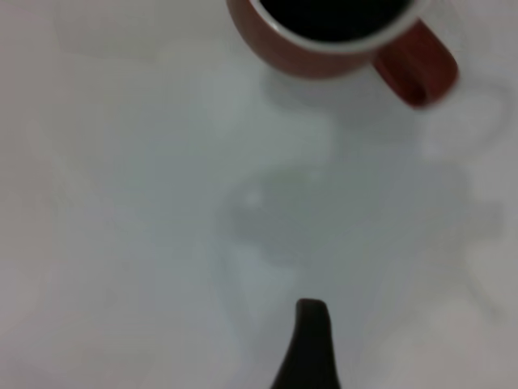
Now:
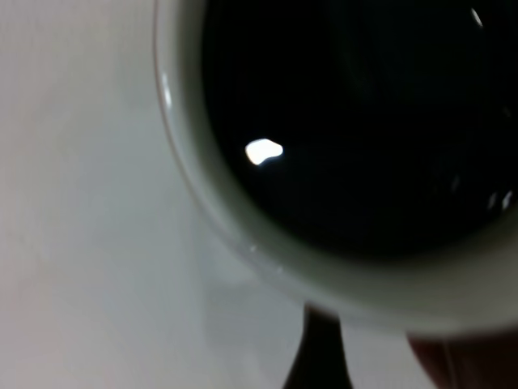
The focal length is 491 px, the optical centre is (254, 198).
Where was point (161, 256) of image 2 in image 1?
[256, 148]
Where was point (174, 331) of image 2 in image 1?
[282, 190]
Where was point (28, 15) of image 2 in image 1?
[131, 44]
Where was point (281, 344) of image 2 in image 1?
[346, 170]
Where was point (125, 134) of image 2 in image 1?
[208, 86]
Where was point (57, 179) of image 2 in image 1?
[182, 129]
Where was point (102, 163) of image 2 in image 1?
[202, 108]
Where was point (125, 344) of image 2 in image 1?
[258, 209]
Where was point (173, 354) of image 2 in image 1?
[287, 203]
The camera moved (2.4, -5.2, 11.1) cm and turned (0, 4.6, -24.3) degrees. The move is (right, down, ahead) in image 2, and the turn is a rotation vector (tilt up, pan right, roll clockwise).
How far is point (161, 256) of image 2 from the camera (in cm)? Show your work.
Same point in image 1: (256, 148)
Lens distortion: small
Without the rotation = (256, 148) rotated by (0, -4.6, 24.3) degrees = (238, 145)
Disparity in y = 145 − 256 = -111 px
Pixels from centre = 145 − 198 = -53 px
Depth = (focal length × move down − pixels from centre × move ahead) ÷ disparity = (491 × (-5.2) − (-53) × 11.1) ÷ (-111) = (-2553.2 − (-588.3)) ÷ (-111) = -1964.9 ÷ (-111) = 17.7 cm
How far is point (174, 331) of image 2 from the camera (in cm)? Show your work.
Same point in image 1: (282, 190)
Lens distortion: small
Without the rotation = (282, 190) rotated by (0, -4.6, 24.3) degrees = (245, 194)
Disparity in y = 194 − 331 = -137 px
Pixels from centre = 194 − 198 = -4 px
Depth = (focal length × move down − pixels from centre × move ahead) ÷ disparity = (491 × (-5.2) − (-4) × 11.1) ÷ (-137) = (-2553.2 − (-44.4)) ÷ (-137) = -2508.8 ÷ (-137) = 18.3 cm
